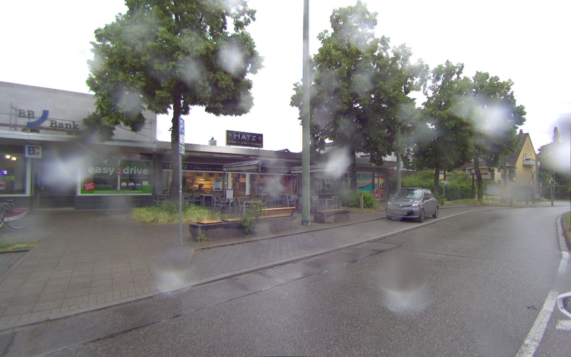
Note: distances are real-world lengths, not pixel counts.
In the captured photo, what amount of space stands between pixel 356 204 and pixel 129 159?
16172mm

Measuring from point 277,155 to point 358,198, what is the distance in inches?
286

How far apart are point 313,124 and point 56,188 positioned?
15723mm

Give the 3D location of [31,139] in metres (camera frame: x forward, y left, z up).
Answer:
(14.69, 12.88, 2.00)

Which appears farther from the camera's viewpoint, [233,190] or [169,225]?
[233,190]

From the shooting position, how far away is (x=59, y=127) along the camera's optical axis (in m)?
15.1

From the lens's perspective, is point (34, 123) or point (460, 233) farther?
point (34, 123)

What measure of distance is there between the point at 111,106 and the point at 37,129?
287 inches

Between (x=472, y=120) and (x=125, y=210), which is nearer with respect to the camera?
(x=125, y=210)

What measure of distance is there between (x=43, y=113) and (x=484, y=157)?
36.6 m

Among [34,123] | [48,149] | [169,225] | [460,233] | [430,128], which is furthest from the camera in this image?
[430,128]

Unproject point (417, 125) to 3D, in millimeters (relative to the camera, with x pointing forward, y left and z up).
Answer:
(23323, -10297, 4193)

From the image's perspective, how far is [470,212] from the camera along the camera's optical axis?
17.1 metres

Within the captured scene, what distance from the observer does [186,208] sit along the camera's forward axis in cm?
1307

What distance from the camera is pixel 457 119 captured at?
2239cm

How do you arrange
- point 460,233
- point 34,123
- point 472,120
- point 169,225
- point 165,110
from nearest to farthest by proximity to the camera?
point 460,233 < point 169,225 < point 165,110 < point 34,123 < point 472,120

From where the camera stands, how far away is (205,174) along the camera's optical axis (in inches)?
1028

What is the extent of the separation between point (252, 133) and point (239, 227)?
1291 centimetres

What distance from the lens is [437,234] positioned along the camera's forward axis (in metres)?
9.50

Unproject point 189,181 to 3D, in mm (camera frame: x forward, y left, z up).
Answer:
(25017, 8411, -51)

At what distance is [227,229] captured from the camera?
868cm

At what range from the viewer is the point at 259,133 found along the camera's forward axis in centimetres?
2137

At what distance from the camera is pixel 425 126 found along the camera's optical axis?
2300 cm
